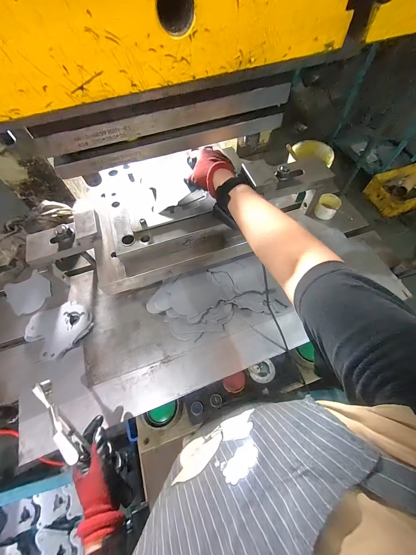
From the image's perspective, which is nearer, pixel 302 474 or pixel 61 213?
pixel 302 474

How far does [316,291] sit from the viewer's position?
0.267 metres

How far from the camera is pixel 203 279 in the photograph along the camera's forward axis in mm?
590

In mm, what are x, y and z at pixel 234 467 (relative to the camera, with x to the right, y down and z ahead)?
(28, 201, 243)

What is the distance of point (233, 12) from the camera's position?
0.153 metres

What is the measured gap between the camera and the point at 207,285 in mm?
583

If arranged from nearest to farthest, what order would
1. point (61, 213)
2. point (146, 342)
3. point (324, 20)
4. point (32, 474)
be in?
point (324, 20) < point (146, 342) < point (61, 213) < point (32, 474)

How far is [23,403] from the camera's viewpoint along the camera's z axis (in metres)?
0.528

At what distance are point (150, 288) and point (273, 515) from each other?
0.525m

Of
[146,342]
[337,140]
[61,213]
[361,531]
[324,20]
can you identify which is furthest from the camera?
[337,140]

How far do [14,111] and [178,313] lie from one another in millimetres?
441

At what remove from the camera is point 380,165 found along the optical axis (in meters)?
1.852

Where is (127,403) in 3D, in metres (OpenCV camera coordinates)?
(-0.183, 0.286, 0.519)

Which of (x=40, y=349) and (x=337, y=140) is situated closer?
(x=40, y=349)

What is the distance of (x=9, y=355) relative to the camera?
1.869ft

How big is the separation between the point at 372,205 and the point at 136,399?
2222 millimetres

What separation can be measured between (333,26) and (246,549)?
417mm

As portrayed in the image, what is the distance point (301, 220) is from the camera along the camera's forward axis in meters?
0.754

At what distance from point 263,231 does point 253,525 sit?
1.041 feet

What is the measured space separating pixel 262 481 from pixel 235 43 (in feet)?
1.215

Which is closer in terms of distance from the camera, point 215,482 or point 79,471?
point 215,482

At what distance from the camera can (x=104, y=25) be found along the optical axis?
0.458 feet

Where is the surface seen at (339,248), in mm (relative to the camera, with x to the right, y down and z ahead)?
(400, -90, 700)
